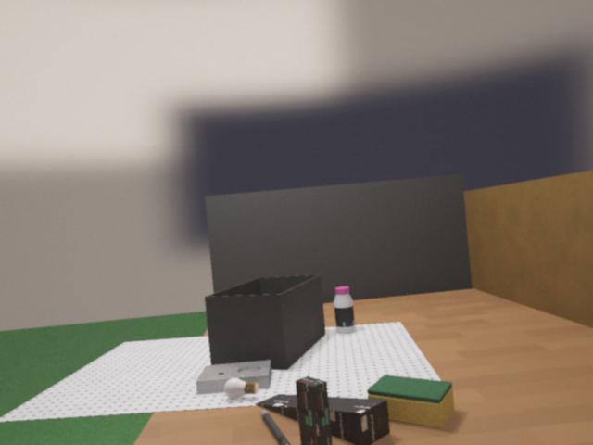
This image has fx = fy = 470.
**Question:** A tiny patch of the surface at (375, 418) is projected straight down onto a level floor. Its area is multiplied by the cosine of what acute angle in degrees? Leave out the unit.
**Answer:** 90

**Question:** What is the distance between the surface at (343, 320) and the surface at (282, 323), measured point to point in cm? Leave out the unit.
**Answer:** 25.1

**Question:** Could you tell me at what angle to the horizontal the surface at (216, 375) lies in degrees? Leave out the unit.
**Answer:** 1

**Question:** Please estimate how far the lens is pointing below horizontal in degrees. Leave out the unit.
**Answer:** 0

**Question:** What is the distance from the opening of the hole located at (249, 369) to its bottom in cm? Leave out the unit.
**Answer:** 0.6

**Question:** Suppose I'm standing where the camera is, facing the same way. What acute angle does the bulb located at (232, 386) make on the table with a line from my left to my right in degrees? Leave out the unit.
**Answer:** 13

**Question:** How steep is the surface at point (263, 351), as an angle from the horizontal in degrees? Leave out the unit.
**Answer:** 90

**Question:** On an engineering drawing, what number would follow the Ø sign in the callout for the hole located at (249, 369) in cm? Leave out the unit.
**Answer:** 3.9

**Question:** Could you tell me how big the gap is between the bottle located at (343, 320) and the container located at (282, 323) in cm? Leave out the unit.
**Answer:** 2.4

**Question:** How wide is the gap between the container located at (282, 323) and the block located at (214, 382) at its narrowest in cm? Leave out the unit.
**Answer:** 1.1

